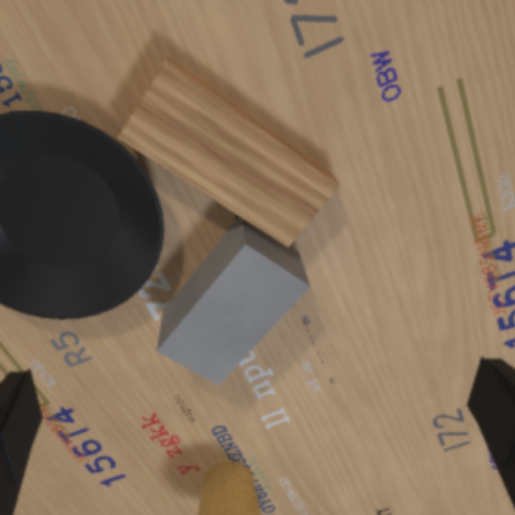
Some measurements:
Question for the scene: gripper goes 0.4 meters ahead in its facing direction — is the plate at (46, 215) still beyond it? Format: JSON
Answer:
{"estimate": false}
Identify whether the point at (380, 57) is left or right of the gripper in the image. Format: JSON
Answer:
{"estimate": "right"}
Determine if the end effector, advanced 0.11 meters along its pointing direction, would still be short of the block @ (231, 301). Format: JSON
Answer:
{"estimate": true}
